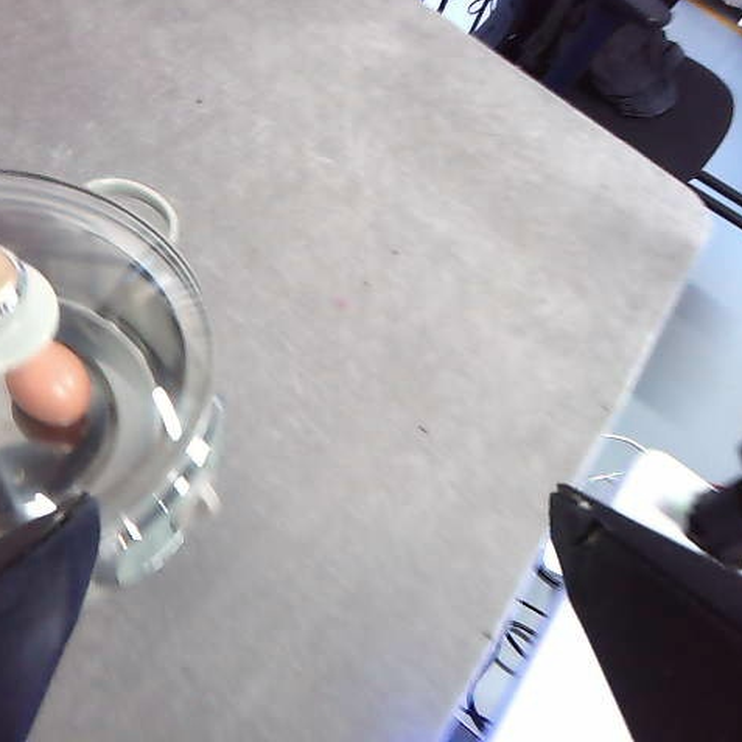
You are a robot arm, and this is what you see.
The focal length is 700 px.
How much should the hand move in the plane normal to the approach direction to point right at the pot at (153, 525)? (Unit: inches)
left: 3.5 in, down: 5.3 in
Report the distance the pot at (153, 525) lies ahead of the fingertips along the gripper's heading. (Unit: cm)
approximately 20.2 cm
